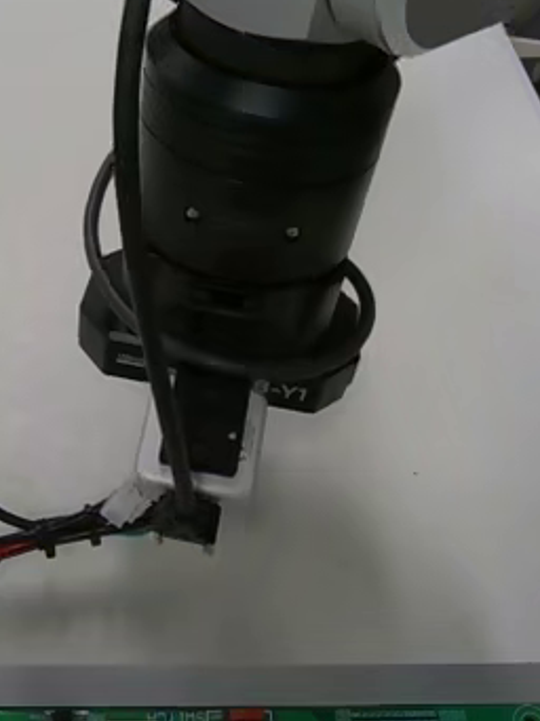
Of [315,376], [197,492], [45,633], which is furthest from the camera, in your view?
[45,633]

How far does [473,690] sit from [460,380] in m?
0.29

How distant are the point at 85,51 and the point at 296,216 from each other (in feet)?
1.42

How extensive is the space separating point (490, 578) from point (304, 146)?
25.4cm

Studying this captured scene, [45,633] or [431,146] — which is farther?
[431,146]

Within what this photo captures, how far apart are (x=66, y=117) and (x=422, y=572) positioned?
39.3cm

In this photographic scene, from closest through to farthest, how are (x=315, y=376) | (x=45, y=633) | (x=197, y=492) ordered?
1. (x=197, y=492)
2. (x=315, y=376)
3. (x=45, y=633)

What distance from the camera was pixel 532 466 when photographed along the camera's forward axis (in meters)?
0.46

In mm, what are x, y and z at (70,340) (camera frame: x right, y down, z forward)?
(-114, -12, 464)

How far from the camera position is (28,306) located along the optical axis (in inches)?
18.65

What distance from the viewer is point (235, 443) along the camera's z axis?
293 mm

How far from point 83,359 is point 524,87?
448 mm

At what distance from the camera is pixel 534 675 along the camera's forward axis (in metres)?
0.22

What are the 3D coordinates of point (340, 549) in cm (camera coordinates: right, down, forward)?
(3.4, 9.4, 41.9)

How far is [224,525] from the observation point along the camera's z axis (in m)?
0.42

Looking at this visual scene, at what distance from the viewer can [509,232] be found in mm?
572

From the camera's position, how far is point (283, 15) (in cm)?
23.2

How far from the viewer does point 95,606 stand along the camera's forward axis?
38.5 centimetres

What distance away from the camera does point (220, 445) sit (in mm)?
292

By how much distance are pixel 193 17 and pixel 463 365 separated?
0.30 metres

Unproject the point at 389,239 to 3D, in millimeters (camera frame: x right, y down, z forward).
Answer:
(78, -81, 552)

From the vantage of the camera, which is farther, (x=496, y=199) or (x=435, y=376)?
(x=496, y=199)

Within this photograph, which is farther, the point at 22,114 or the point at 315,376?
the point at 22,114
